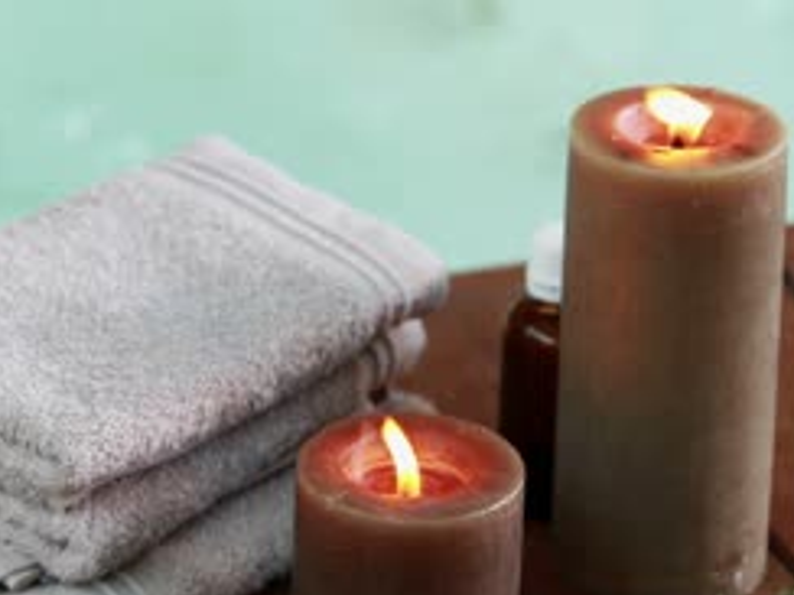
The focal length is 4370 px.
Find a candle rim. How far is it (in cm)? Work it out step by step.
Location: (427, 502)
Edge pixels: (297, 466), (522, 479)
Size in pixels = √((522 − 297)² + (479 − 466)²) = 225 px
Actual size ≈ 6.9 cm
Distance = focal length × actual size ÷ size in pixels = 4370 × 6.9 ÷ 225 = 134.0 cm
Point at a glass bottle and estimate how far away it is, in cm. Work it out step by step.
Location: (535, 369)
Edge pixels: (528, 515), (545, 225)
Size in pixels = √((545 − 528)² + (515 − 225)²) = 290 px
Actual size ≈ 9.7 cm
Distance = focal length × actual size ÷ size in pixels = 4370 × 9.7 ÷ 290 = 146.2 cm
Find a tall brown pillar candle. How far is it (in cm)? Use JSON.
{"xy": [671, 349], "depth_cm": 137.4}
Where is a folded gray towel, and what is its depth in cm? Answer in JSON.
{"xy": [118, 401], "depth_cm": 140.1}
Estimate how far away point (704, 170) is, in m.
1.350
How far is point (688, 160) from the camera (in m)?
1.357
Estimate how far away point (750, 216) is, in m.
1.358
